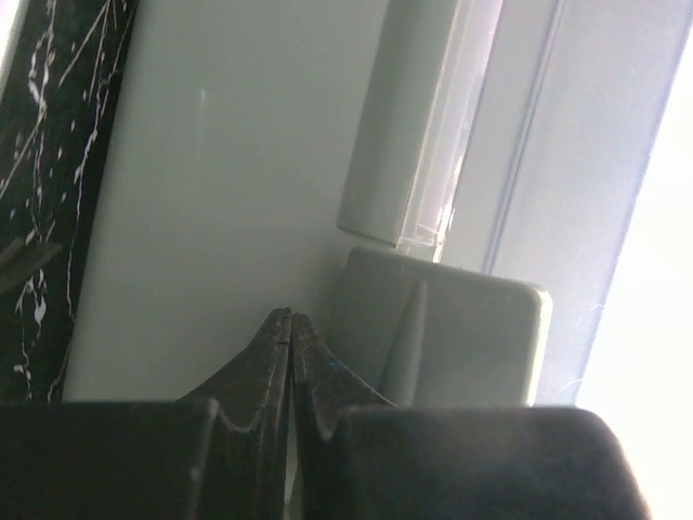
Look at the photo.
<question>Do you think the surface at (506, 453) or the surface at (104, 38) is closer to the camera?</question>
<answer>surface at (506, 453)</answer>
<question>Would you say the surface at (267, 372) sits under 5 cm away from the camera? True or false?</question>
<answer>False.</answer>
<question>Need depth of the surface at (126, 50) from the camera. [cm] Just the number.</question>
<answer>16.5</answer>
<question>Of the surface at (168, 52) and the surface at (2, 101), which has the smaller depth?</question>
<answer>surface at (2, 101)</answer>
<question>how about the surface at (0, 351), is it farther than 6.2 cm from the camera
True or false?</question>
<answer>True.</answer>
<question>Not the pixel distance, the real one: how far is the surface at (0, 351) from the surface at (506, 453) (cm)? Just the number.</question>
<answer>15.1</answer>
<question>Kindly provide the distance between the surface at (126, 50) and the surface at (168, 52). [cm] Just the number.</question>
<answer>3.5</answer>
